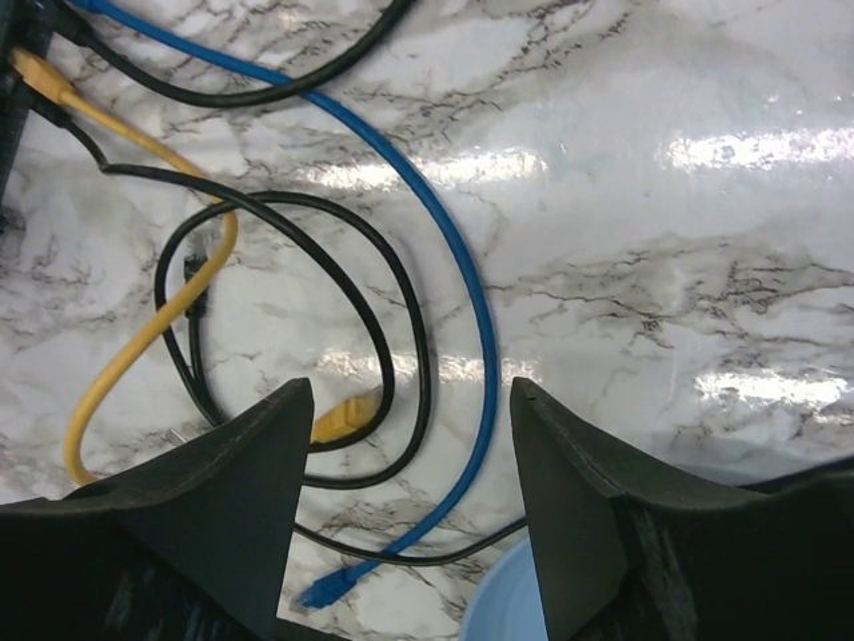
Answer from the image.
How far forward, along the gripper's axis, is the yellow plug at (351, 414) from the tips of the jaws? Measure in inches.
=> roughly 1.8 in
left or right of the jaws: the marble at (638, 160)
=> right
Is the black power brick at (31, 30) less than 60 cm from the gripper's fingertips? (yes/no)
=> yes
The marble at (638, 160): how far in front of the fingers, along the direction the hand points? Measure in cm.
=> roughly 8.6 cm
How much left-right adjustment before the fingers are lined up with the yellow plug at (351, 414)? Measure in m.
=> left: 0.031 m
